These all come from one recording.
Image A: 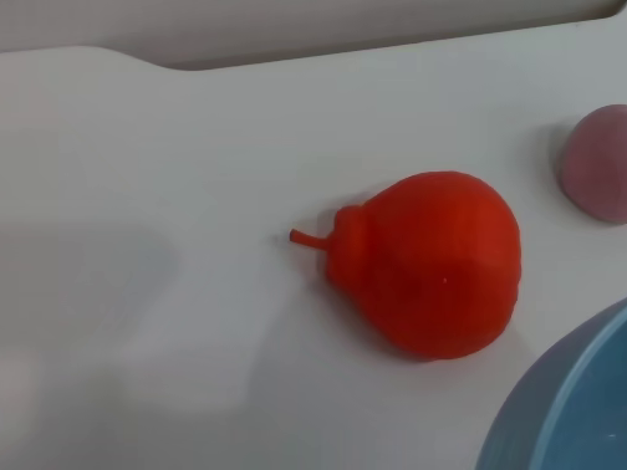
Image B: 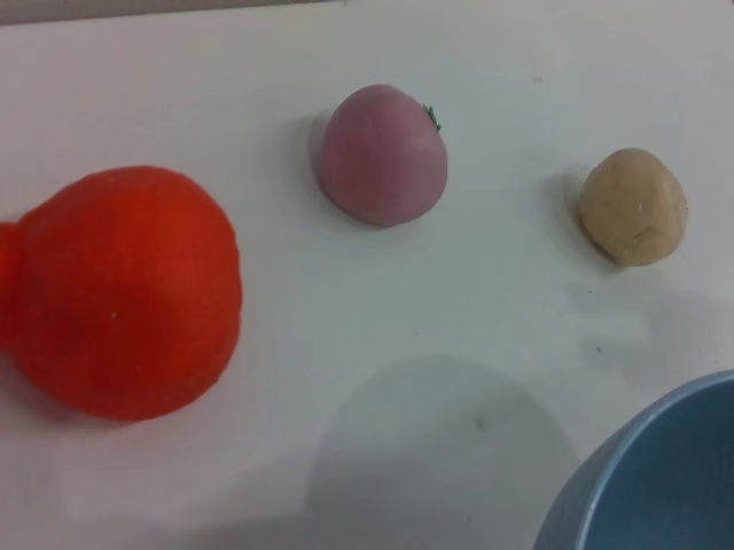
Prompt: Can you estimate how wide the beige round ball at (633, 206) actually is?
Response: 62 millimetres.

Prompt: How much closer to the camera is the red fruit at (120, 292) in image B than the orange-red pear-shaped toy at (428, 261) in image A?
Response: 114 millimetres.

